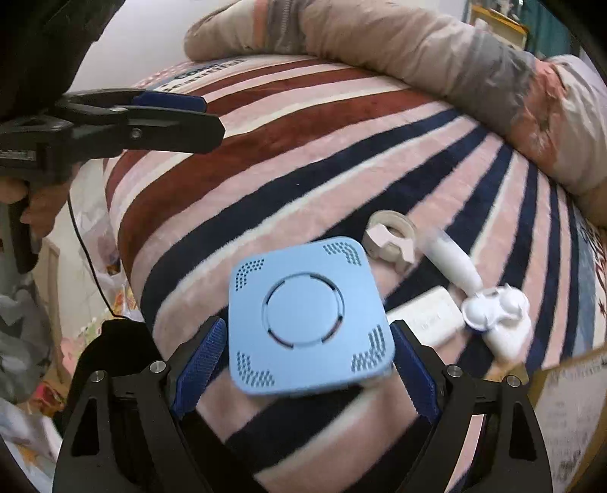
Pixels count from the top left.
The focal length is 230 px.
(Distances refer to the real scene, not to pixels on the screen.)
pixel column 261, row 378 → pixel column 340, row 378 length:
35 millimeters.
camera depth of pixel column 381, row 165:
219 millimeters.
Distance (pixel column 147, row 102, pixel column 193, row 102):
37 millimeters.
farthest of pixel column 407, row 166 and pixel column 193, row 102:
Pixel column 407, row 166.
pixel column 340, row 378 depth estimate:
87 millimeters.
